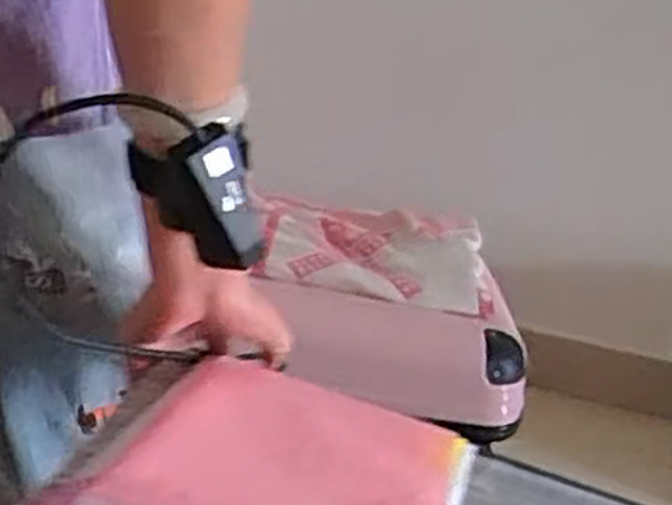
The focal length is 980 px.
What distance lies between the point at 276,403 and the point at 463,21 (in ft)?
2.898

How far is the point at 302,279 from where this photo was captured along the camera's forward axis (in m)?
1.043

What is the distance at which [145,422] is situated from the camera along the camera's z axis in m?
0.496

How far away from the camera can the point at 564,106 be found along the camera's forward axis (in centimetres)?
124.2

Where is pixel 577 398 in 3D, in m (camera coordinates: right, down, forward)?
(0.365, 0.223, 1.505)

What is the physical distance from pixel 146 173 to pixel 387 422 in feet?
0.660

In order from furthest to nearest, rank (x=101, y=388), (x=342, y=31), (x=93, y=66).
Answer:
(x=342, y=31)
(x=101, y=388)
(x=93, y=66)

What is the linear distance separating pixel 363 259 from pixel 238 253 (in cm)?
59.8

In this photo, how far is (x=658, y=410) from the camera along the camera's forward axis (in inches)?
54.16

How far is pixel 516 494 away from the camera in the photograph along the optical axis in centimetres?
56.2

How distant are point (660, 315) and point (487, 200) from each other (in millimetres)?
290

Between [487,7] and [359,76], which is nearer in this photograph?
[487,7]

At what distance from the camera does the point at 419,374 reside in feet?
3.307

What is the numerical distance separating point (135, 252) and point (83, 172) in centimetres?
5.9

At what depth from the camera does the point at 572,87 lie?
1217 mm

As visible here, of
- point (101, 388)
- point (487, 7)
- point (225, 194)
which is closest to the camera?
point (225, 194)

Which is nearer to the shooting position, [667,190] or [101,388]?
[101,388]

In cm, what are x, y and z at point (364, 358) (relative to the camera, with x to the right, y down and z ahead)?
(3.0, 11.0, 101.5)

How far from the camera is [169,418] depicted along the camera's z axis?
496mm

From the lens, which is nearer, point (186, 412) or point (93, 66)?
point (186, 412)

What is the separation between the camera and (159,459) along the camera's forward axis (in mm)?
459

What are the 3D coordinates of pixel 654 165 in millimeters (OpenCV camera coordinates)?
(357, -96, 1144)

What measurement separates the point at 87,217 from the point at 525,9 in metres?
0.818
